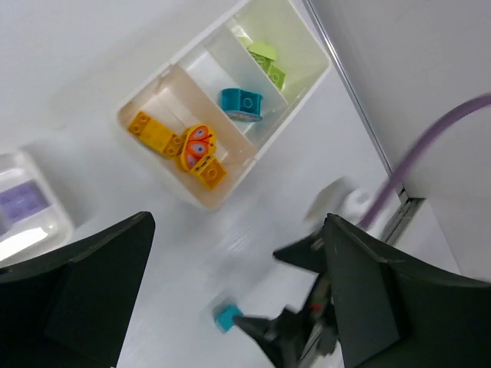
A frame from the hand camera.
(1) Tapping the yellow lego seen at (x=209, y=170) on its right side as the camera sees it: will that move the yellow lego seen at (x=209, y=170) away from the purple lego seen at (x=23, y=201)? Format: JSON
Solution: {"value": "no"}
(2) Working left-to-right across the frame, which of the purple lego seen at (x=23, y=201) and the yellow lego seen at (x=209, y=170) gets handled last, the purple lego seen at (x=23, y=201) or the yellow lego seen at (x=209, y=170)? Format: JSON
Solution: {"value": "the yellow lego"}
